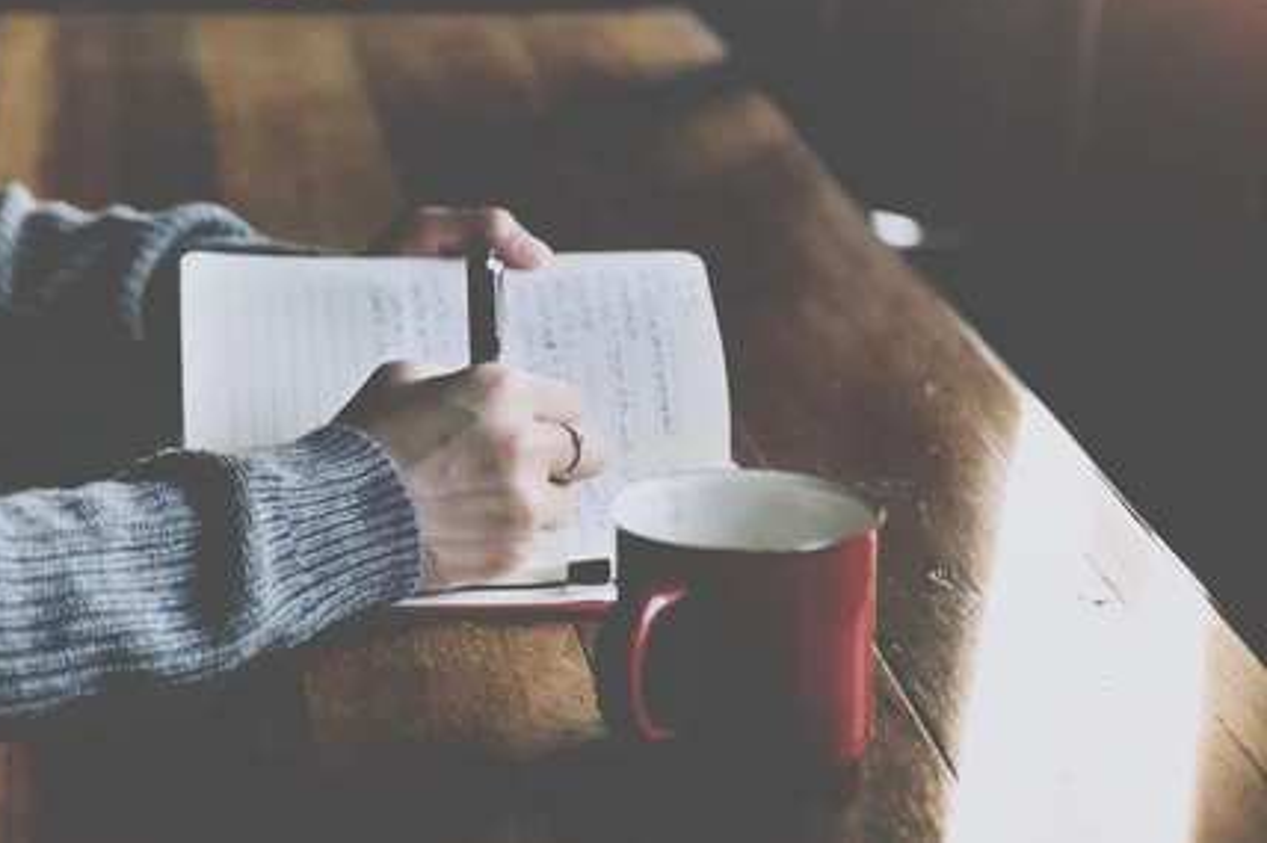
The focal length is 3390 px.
[request] What's the spatial distance between the red ceramic mug @ (744, 616) and the black pen @ (484, 300)?
[reply] 28 cm
[request] I'd like the real length of the open notebook, please.
[reply] 25 cm
